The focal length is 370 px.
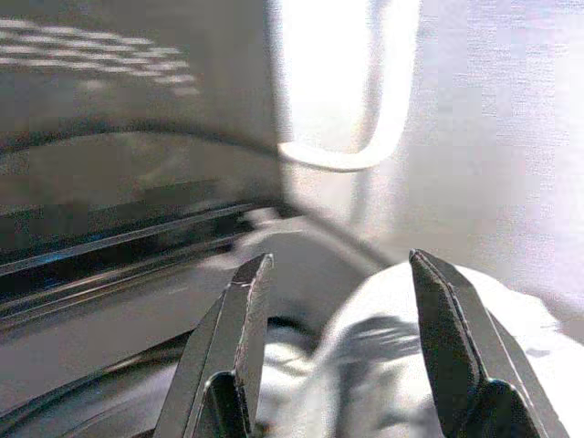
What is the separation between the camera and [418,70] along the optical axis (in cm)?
61.5

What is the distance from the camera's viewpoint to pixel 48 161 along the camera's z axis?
0.247m

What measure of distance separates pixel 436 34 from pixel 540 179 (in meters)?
0.274

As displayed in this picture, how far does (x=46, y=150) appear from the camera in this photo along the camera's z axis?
243 millimetres

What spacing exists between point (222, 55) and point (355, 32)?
0.317 metres

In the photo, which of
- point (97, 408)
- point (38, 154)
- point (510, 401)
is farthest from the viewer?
point (97, 408)

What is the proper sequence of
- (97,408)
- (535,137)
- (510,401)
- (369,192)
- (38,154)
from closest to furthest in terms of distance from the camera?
(510,401), (38,154), (97,408), (535,137), (369,192)

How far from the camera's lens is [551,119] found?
49.4cm

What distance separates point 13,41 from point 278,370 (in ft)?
1.055

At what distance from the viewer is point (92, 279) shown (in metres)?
0.268

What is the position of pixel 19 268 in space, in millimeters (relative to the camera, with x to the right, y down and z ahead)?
(-187, 35, 249)

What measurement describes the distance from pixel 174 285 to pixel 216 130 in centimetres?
13.0

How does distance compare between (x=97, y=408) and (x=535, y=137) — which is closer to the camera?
(x=97, y=408)

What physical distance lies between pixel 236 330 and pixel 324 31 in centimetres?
50.9

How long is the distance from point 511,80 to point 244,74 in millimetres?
420

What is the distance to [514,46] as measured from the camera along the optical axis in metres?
0.509

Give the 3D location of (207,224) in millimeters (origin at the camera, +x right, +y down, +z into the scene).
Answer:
(-74, 6, 310)

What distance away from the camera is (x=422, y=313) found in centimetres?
9.9

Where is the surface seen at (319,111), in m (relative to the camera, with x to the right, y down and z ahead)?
(0.035, -0.154, 0.540)

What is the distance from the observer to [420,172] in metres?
0.666

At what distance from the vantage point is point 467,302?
8.2 cm

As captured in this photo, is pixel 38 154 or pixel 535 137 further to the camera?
pixel 535 137

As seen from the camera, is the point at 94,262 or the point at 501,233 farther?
the point at 501,233
